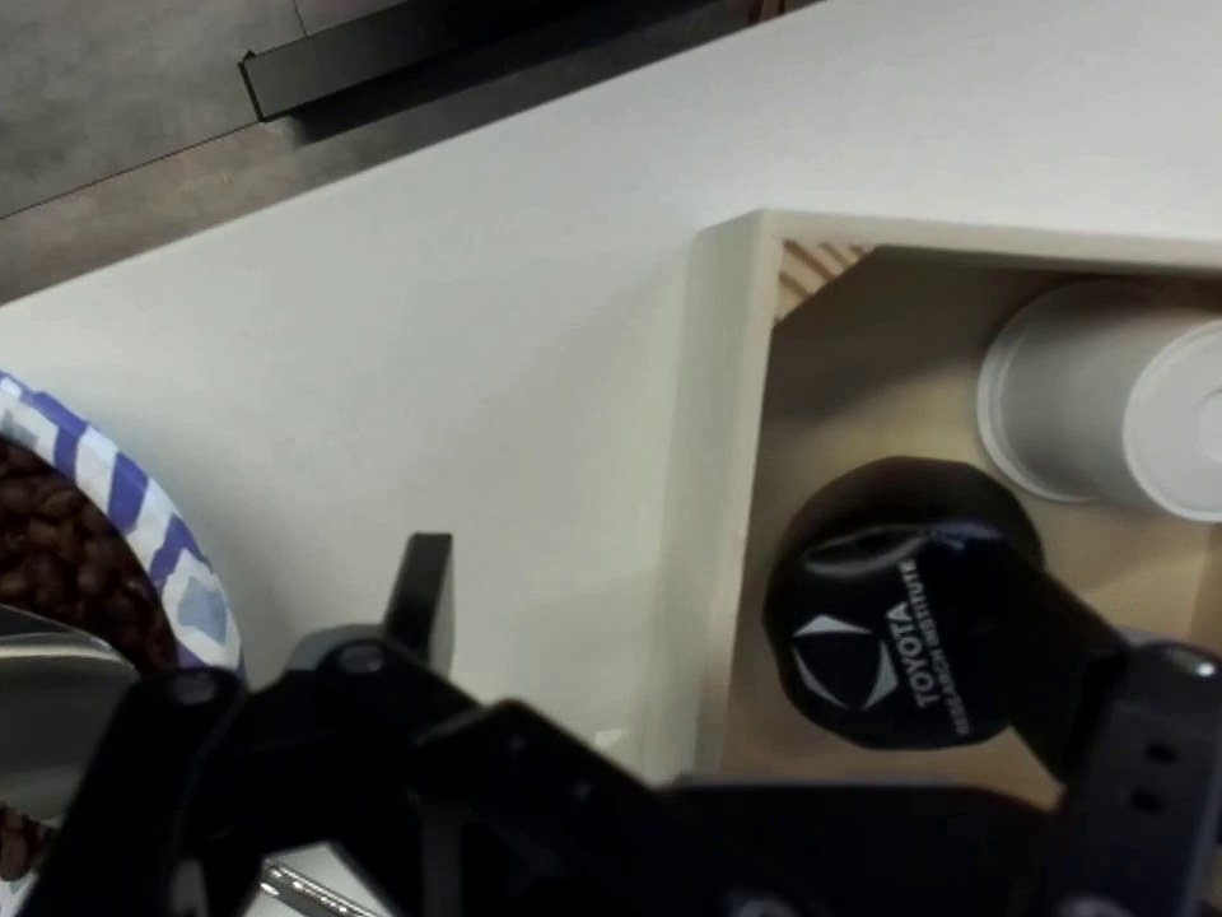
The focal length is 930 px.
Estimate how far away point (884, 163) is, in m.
0.21
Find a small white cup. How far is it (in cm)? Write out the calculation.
Position in the image: (1167, 406)
Edge pixels: (1141, 509), (1171, 308)
Size in the image = sqrt((1171 - 1141)^2 + (509 - 308)^2) = 203 px
Real size: about 3.7 cm
Distance = focal length * real size / size in the image = 930 * 3.7 / 203 = 17.0 cm
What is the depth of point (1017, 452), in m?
0.20
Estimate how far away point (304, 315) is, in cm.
21.4
